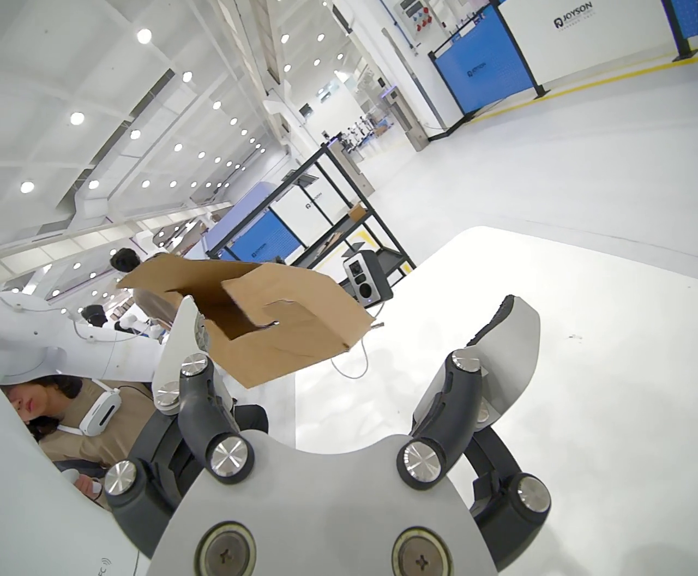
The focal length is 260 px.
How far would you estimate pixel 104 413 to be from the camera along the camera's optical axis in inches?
31.73

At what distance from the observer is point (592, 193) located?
1.173 m

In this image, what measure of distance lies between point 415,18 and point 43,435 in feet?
16.335

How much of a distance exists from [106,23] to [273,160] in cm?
330.2

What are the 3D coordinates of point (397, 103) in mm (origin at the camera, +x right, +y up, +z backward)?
(1022, 2747, -3855)

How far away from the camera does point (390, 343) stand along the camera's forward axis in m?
0.533

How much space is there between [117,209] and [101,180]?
76.7 cm

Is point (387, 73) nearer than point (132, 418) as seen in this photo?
No

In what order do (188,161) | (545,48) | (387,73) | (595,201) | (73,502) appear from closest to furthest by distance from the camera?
(73,502) → (595,201) → (545,48) → (387,73) → (188,161)

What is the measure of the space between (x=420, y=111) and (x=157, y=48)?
12.300ft

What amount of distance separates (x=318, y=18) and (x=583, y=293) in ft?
21.528

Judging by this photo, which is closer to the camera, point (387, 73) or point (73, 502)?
point (73, 502)

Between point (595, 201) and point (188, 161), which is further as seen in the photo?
point (188, 161)

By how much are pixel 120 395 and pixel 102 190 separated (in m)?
5.619

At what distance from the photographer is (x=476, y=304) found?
0.442m

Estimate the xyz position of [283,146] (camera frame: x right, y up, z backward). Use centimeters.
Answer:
(-101.7, 295.1, -558.9)

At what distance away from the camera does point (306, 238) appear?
3995mm

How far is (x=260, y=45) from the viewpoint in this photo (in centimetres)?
455.4

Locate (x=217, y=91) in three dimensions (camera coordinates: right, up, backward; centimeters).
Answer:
(-223.0, 380.9, -504.7)

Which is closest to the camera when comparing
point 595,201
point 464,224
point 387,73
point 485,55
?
point 595,201

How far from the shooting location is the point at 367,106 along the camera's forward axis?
501.4cm

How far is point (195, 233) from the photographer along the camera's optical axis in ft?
17.630

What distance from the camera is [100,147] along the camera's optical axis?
395.8 centimetres
